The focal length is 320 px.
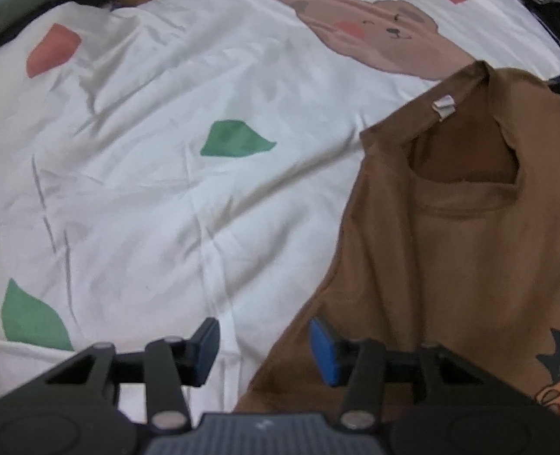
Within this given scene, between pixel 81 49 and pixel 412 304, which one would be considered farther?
pixel 81 49

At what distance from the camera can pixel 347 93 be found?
29.2 cm

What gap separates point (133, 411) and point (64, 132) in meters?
0.25

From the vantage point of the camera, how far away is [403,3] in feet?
1.24

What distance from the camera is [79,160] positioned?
0.24m

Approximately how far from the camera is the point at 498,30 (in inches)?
15.58

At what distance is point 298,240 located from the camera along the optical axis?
23.4 cm

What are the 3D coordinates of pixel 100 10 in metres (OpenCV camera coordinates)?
(-0.195, -0.250, 0.260)

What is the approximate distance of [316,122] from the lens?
275 mm

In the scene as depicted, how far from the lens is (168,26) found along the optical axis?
0.894 feet

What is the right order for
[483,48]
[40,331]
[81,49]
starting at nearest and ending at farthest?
[40,331] < [81,49] < [483,48]

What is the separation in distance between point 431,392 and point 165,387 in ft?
0.22

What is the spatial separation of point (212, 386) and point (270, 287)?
7.9 centimetres

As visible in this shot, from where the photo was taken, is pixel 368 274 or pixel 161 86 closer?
pixel 368 274

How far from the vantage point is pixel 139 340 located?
196 millimetres

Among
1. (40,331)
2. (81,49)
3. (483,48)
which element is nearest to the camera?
(40,331)

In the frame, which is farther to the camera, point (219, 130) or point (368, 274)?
point (219, 130)

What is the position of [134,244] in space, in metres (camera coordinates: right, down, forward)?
(-0.106, 0.011, 0.219)

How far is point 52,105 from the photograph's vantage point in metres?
0.25

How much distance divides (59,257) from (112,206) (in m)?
0.06

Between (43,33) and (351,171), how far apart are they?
14.57 inches

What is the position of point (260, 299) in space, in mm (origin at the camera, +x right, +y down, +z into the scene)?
(-13, 48, 215)

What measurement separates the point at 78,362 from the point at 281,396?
132 millimetres
